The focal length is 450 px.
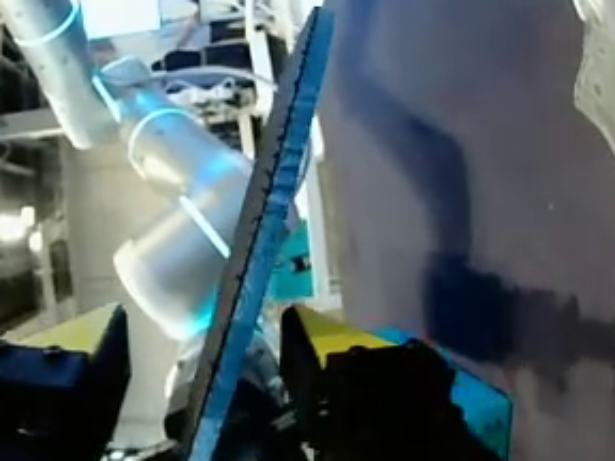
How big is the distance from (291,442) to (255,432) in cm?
2.5

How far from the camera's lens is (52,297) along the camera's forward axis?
6.352 m

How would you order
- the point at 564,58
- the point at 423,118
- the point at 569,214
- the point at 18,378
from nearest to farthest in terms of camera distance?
the point at 18,378 → the point at 564,58 → the point at 569,214 → the point at 423,118

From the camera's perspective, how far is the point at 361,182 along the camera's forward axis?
832 mm

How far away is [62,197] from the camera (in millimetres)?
6155

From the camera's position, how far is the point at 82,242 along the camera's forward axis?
20.939ft

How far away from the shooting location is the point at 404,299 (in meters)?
0.692

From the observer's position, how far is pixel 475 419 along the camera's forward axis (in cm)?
40.9

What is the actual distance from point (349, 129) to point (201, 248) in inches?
20.51

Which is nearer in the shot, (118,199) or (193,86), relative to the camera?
(193,86)

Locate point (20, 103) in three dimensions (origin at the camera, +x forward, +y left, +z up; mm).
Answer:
(5519, 4233, 1774)

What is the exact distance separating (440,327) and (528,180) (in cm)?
26.5

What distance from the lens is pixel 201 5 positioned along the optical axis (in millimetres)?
3836

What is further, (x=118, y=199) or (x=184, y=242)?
(x=118, y=199)

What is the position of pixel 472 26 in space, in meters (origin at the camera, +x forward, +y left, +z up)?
(0.395, -0.173, 0.188)

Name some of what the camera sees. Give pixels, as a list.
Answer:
- insole (255, 278)

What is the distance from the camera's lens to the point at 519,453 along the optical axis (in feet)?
1.289

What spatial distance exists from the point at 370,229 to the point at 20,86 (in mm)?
6659
